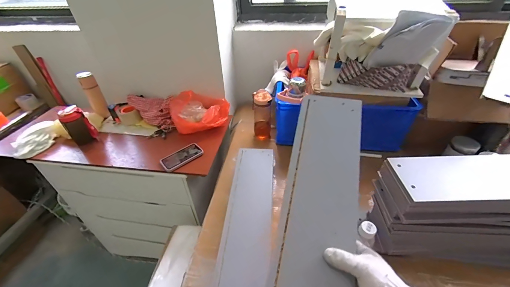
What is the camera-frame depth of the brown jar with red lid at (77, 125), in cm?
100.5
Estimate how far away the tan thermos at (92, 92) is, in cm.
112.4
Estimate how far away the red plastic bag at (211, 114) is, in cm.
104.3
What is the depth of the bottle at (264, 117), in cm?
103.4
